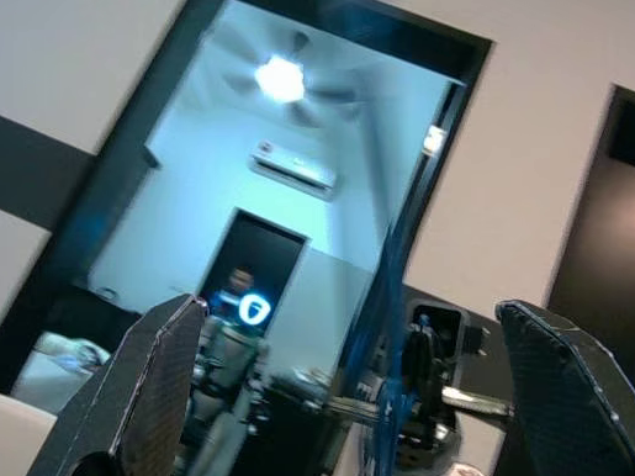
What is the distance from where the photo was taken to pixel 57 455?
2.64 inches

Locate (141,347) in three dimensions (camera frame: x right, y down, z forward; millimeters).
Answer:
(-28, 17, 80)

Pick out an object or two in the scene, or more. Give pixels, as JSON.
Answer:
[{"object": "hanger", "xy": [385, 321]}]

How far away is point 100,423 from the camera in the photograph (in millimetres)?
70

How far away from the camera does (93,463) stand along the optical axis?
0.215ft

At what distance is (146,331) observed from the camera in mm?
87

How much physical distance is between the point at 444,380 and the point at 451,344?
28 mm

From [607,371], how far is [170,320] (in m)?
0.072

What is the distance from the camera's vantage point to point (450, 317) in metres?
0.372

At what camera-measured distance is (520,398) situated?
9.8cm

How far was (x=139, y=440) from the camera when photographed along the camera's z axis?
0.237 feet

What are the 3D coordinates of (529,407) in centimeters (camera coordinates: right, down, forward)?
(4.0, 3.2, 9.4)

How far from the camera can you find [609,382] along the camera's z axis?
0.250 ft
